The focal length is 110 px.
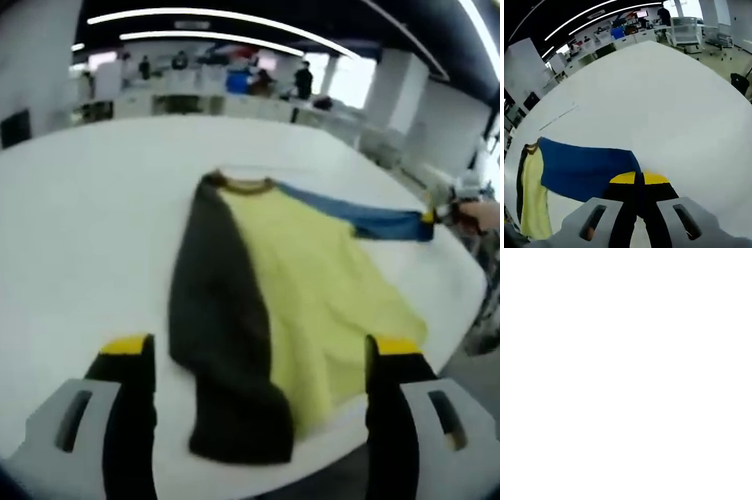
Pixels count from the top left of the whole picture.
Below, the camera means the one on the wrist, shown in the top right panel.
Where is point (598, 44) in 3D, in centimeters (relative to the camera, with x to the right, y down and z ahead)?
(-63.3, -158.4, 171.3)

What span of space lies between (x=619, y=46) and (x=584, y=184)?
7.171 ft

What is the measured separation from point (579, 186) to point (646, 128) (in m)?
0.166

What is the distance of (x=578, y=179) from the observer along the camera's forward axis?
0.173 meters

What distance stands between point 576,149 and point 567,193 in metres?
0.104

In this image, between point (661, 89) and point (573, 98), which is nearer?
point (661, 89)

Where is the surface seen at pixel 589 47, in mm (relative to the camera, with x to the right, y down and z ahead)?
(-800, -1487, 1666)

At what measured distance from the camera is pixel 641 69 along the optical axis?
34.5 centimetres

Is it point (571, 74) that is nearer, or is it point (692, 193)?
point (692, 193)

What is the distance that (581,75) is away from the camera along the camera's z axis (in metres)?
0.616

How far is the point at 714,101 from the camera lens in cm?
16.5

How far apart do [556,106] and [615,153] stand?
46.9cm

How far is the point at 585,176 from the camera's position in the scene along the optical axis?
0.172m

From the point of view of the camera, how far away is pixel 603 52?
2519 mm

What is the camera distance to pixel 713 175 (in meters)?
0.101

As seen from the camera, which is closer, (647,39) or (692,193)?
(692,193)

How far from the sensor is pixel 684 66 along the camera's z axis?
0.895 ft
